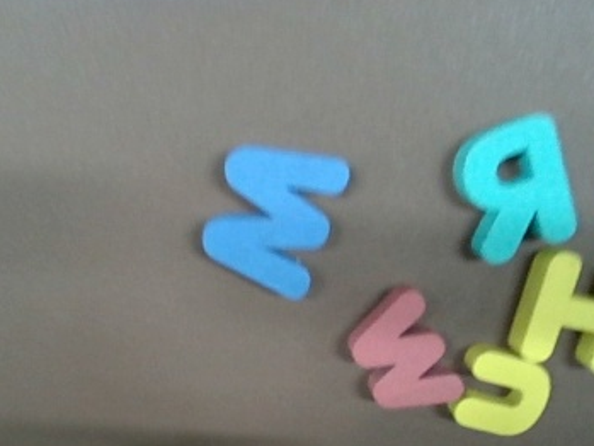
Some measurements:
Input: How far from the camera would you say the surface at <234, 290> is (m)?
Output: 0.183 meters
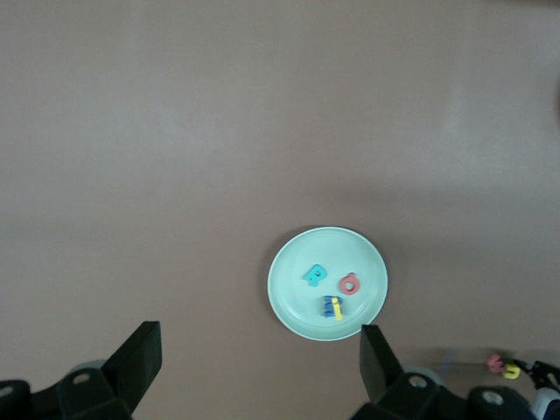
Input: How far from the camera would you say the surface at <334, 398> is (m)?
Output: 0.624 meters
